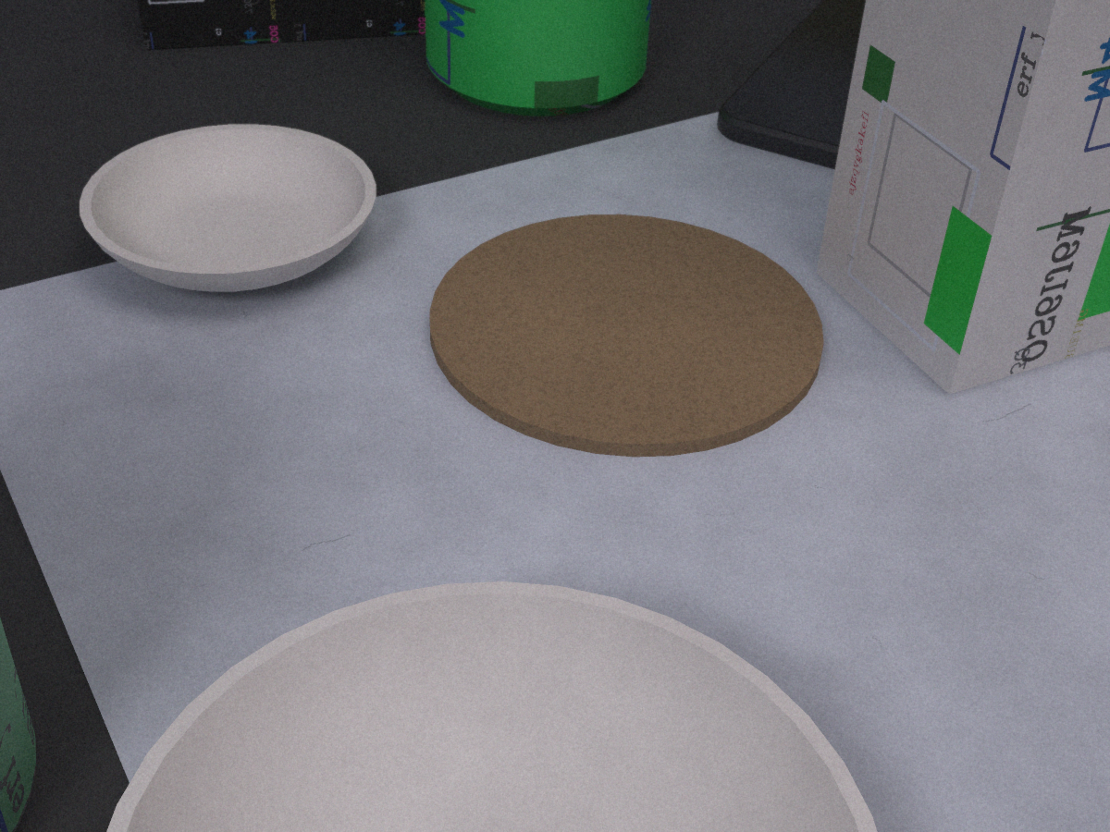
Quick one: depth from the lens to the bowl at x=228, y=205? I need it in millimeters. Approx. 414 millimetres.
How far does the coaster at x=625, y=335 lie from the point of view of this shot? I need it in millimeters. Approx. 372 millimetres.
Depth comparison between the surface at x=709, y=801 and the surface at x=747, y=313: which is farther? The surface at x=747, y=313.
